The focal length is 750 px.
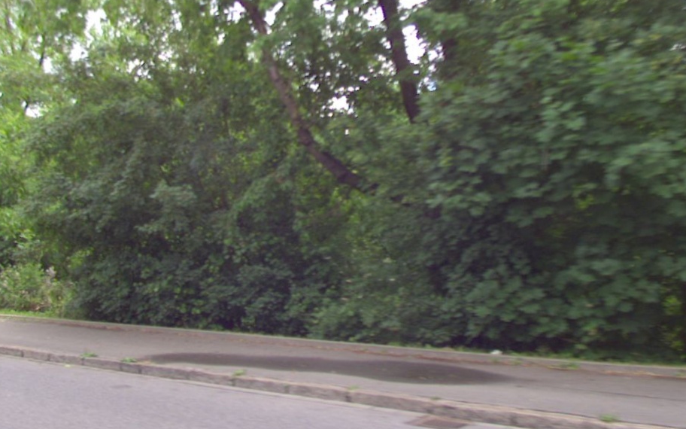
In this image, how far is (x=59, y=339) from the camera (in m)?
12.8

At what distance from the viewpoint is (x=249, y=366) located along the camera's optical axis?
9336mm

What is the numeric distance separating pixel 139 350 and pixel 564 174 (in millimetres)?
6417

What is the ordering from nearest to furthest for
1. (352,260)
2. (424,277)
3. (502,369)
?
(502,369) → (424,277) → (352,260)

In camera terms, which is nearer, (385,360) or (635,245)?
(635,245)

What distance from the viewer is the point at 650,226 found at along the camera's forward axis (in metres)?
8.79

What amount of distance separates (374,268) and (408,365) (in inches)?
94.6

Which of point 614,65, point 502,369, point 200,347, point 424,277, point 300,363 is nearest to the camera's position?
point 614,65

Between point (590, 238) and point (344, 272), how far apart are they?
4693 millimetres

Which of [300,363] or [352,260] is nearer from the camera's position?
[300,363]

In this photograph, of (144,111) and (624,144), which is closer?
(624,144)

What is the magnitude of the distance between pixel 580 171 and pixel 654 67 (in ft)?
4.28

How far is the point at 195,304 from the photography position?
44.6ft

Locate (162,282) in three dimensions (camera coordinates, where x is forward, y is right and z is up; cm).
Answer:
(1363, -336, -123)

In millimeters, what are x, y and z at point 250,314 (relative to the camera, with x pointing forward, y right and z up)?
(12908, -1612, -1682)

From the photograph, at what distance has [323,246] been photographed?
13243 millimetres

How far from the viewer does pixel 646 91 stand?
7768 millimetres

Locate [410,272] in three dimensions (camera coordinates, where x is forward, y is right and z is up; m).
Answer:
(12.73, 1.10, -0.96)

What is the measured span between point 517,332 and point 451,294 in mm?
1568

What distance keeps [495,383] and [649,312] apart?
2.04m

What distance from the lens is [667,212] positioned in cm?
869

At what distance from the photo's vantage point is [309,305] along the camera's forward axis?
1260cm

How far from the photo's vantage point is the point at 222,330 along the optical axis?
13748 millimetres
